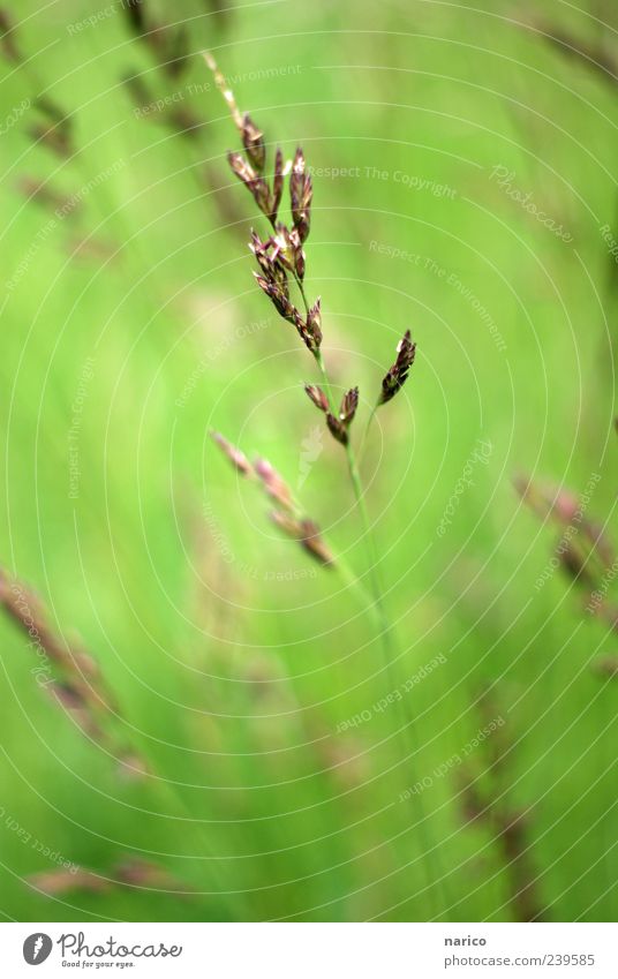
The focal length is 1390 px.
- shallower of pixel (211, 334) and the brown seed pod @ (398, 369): The brown seed pod @ (398, 369).
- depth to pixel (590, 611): 12cm.
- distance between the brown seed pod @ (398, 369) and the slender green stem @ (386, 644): 4cm.
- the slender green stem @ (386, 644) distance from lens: 12cm.
